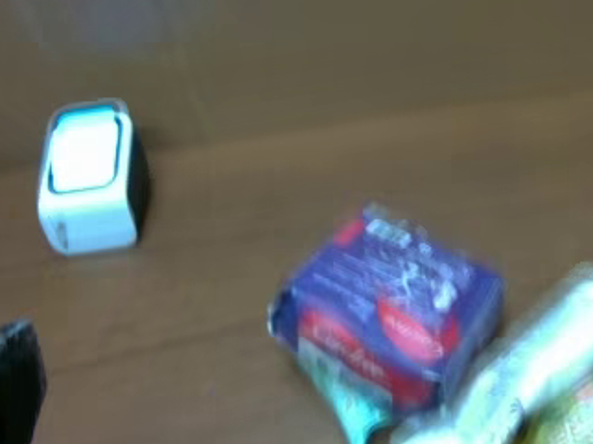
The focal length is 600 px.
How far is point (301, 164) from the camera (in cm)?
65.6
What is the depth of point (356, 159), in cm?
64.7
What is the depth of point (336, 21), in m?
0.638
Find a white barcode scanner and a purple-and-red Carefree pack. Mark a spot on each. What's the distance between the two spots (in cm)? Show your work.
White barcode scanner: pixel (94, 177), depth ≈ 58.3 cm
Purple-and-red Carefree pack: pixel (389, 303), depth ≈ 39.8 cm
Gap across the image ≈ 27.8 cm
Depth gap = 58.3 − 39.8 = 18.5 cm
Total distance = √(gap across the image² + depth gap²) = √(27.8² + 18.5²) = 33.4 cm
